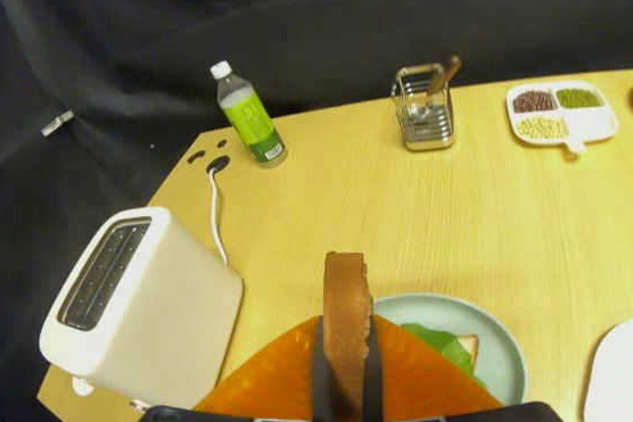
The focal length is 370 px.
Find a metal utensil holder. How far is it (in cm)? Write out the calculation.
Position in the image: (422, 105)
Edge pixels: (393, 100), (452, 106)
Size in the image = √((452 - 393)² + (106 - 100)²) = 59 px
True size ≈ 8.3 cm
Depth = focal length × true size / size in the image = 370 × 8.3 / 59 = 52.1 cm
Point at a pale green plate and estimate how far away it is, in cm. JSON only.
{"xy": [500, 338], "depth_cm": 28.2}
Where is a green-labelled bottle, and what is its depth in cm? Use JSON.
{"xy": [252, 115], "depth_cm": 59.8}
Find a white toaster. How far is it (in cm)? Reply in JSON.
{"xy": [141, 309], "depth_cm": 25.9}
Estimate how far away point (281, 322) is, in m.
0.377
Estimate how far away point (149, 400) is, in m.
0.234
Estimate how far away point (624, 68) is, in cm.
56.9
